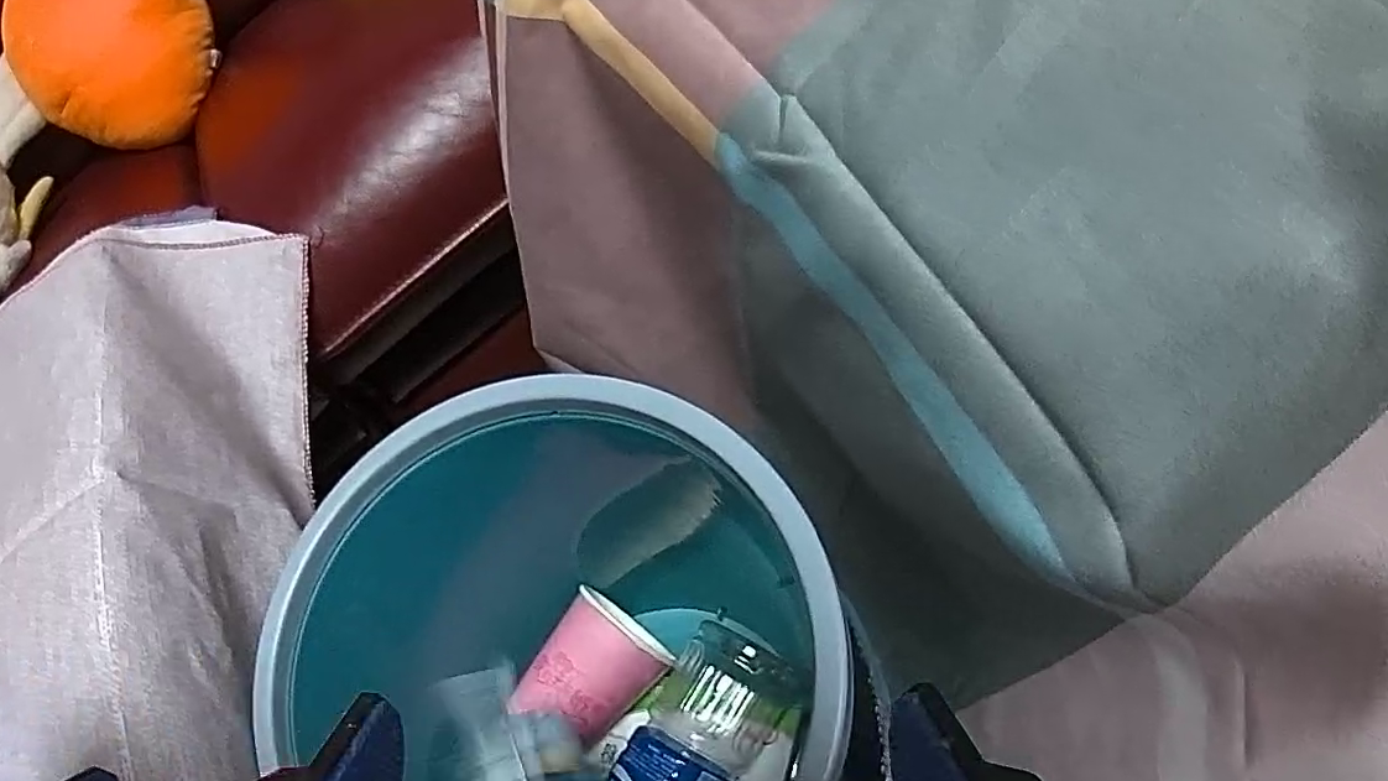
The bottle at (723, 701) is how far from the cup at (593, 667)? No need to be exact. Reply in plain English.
Going straight from the cup at (593, 667) to the bottle at (723, 701) covers 7 centimetres.

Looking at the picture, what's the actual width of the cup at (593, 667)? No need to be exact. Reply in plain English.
To fit around the cup at (593, 667), the fingers should spread 6 centimetres.

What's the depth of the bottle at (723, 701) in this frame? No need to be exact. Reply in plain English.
The bottle at (723, 701) is at a depth of 41 centimetres.

